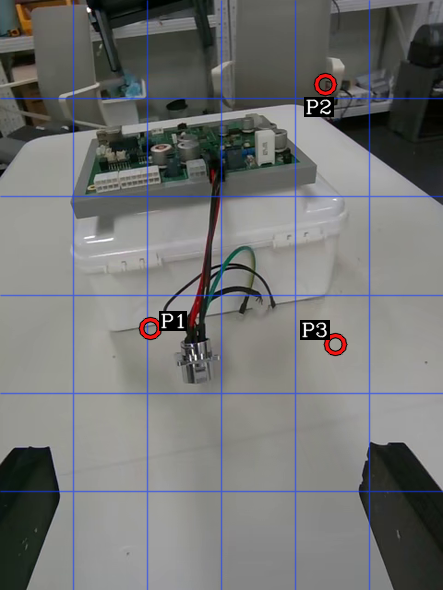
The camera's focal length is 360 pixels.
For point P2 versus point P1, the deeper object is point P2.
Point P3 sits 13.6 in from the camera.
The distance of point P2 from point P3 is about 68.0 in.
